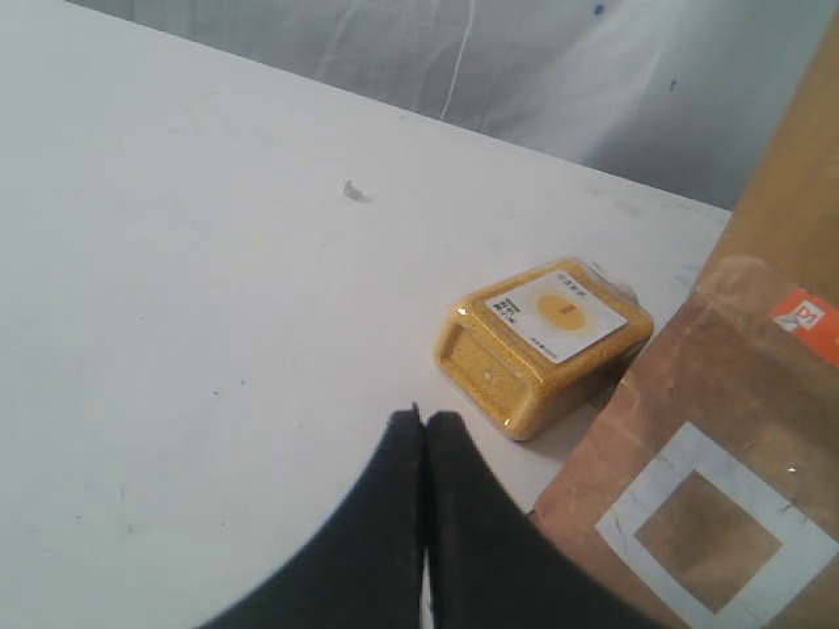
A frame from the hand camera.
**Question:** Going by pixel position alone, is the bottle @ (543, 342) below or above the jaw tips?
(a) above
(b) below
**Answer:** a

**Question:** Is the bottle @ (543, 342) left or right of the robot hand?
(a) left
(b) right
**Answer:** b

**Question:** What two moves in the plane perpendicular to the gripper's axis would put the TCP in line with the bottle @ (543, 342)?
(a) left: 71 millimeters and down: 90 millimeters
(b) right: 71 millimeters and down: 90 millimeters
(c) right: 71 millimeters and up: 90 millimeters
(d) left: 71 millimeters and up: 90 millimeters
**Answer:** b

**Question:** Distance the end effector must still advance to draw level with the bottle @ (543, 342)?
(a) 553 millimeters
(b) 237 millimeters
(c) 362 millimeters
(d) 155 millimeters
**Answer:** b

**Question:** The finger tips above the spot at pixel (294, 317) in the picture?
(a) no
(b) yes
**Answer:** a

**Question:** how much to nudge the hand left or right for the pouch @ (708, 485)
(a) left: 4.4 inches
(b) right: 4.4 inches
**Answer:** b

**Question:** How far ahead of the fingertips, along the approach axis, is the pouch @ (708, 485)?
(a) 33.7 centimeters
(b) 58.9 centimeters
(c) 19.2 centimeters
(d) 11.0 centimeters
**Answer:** d

